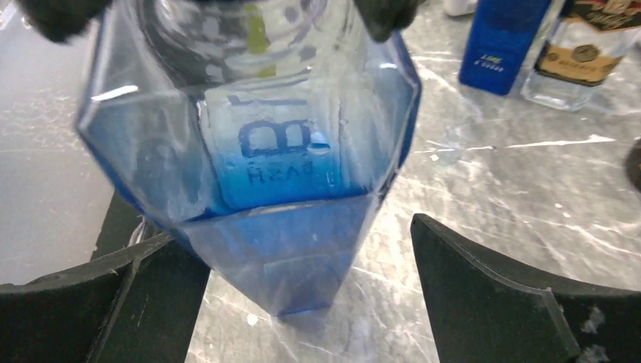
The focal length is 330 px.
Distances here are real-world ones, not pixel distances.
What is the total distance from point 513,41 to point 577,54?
5.5cm

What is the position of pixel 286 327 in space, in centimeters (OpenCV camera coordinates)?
(-3.6, 13.3, 29.5)

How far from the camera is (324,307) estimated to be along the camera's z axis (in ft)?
0.973

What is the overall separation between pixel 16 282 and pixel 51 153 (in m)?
0.177

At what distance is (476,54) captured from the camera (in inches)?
13.77

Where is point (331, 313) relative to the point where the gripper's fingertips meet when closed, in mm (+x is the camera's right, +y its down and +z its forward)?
(10, 101, 145)

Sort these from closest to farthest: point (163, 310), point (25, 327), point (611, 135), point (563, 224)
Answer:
point (25, 327) → point (163, 310) → point (563, 224) → point (611, 135)

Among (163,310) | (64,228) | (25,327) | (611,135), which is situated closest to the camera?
(25,327)

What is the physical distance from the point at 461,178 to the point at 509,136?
75mm

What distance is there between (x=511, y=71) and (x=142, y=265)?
381mm

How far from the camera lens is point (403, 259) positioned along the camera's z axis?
30.7cm

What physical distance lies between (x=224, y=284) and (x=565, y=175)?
13.92 inches

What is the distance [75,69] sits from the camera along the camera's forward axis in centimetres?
52.8

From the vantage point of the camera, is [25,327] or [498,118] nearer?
[25,327]

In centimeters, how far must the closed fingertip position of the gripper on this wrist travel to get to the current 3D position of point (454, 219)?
21.3

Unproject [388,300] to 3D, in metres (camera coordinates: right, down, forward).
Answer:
(0.055, 0.108, 0.292)

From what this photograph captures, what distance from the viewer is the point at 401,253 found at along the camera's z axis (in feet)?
1.016

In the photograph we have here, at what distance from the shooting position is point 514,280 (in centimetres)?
7.4

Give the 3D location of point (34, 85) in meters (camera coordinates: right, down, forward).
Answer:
(-0.473, -0.154, 0.525)

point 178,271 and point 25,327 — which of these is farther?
point 178,271

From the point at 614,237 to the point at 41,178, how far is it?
0.645 m

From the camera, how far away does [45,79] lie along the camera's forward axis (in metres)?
0.528

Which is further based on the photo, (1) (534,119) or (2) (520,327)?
(1) (534,119)

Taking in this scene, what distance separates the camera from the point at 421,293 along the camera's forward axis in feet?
0.953

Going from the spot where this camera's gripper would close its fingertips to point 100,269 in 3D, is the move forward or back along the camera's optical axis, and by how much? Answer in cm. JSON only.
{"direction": "back", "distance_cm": 6.6}

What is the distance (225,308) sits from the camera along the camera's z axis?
31.2 centimetres

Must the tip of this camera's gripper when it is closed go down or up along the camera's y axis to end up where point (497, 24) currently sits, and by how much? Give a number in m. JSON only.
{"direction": "up", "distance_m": 0.168}
